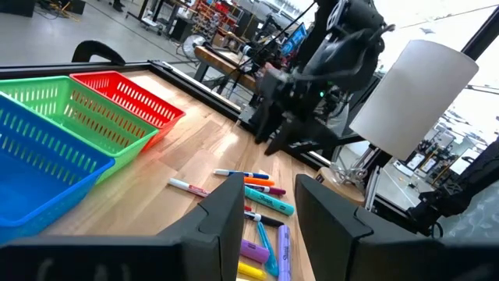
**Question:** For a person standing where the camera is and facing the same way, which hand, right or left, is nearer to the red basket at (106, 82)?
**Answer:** left

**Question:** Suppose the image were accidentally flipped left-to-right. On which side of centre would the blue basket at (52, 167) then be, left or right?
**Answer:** right

